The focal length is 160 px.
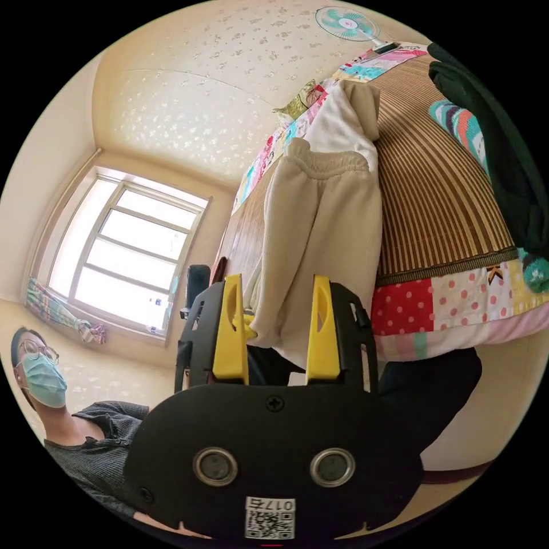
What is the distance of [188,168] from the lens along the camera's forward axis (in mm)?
1547

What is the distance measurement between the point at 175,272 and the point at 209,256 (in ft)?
1.417

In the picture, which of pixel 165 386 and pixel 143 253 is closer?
pixel 165 386

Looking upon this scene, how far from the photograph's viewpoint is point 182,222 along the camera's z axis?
174.3 centimetres

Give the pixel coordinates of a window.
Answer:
(123, 251)

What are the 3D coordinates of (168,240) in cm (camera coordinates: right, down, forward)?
(-126.8, -48.0, 163.7)

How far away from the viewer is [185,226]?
1756 mm

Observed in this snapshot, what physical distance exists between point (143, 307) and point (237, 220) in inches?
55.47

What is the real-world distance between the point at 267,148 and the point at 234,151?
19.05 inches

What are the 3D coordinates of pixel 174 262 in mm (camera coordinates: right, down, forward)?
(-1166, -207, 1632)

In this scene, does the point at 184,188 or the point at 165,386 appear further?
the point at 184,188

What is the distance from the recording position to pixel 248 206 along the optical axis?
0.912 meters

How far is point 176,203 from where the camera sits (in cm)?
167.8

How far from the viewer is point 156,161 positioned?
53.60 inches

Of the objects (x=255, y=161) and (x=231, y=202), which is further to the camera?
(x=231, y=202)

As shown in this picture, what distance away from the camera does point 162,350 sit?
1337 millimetres

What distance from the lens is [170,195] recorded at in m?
1.616

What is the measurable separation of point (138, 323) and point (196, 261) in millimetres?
968
